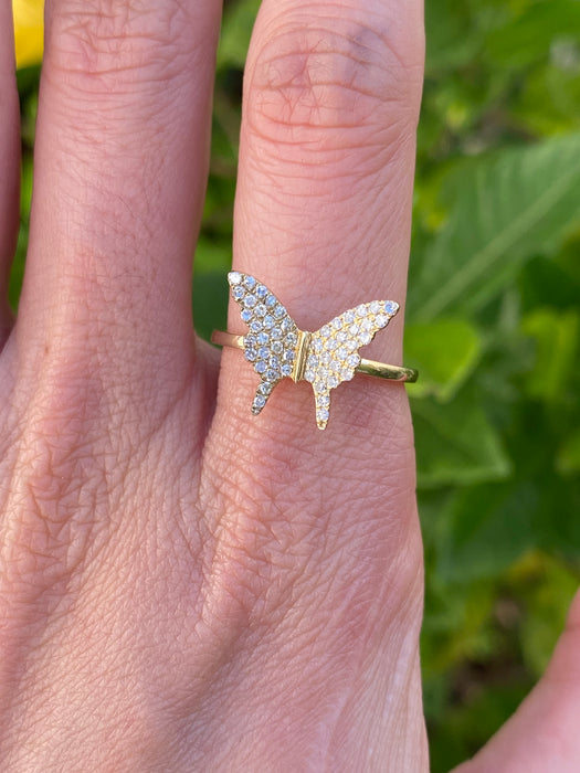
- the butterfly ring at pixel x=306, y=347 real-world length (centimetres): 2
- length of the gold ring band at pixel x=359, y=368 (centimetres): 2
- the gold ring band at pixel x=359, y=368 distance from lens (centimetres): 11
